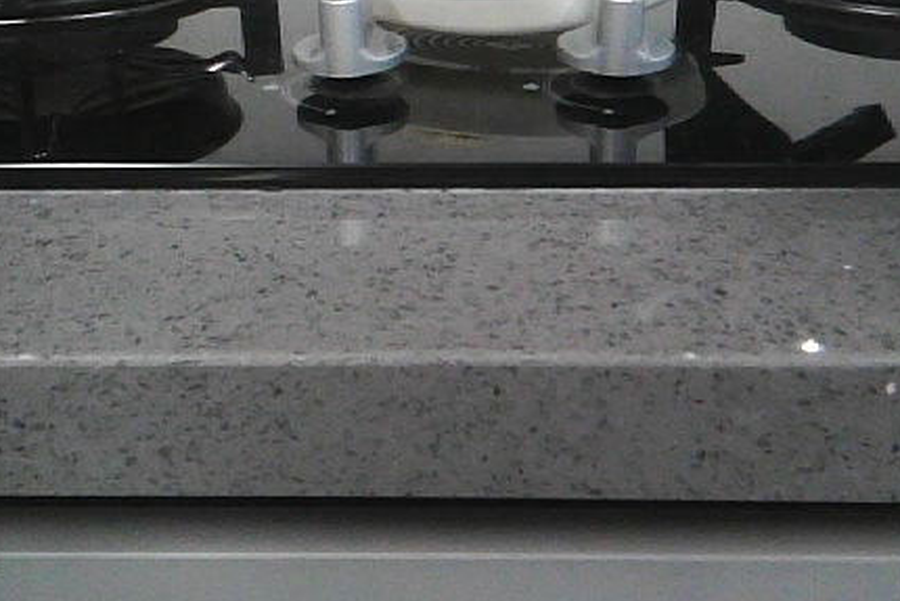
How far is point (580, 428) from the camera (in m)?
0.24
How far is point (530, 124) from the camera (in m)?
0.40
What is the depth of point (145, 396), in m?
0.24
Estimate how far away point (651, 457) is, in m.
0.24
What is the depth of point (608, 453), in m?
0.24
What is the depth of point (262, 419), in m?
0.24
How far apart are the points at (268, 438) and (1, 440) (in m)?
0.06
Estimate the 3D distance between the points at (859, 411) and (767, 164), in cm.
9.4
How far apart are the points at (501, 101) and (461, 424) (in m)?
0.18
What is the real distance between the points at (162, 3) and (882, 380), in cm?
36.1
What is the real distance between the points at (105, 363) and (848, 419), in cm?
17.0
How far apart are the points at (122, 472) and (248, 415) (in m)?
0.04
